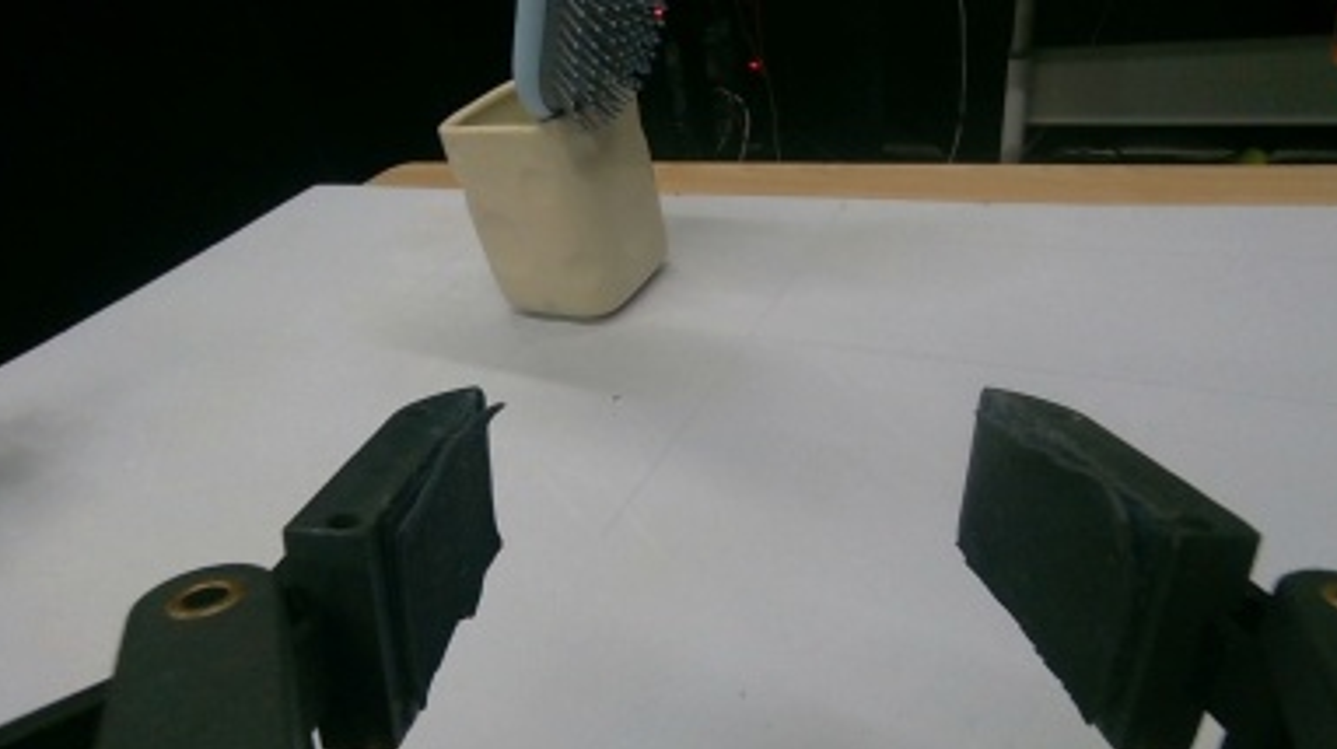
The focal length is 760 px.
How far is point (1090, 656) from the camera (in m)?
0.077
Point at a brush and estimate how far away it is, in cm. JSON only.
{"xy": [582, 40], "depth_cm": 30.4}
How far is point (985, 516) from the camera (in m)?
0.095
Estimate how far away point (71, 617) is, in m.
0.308
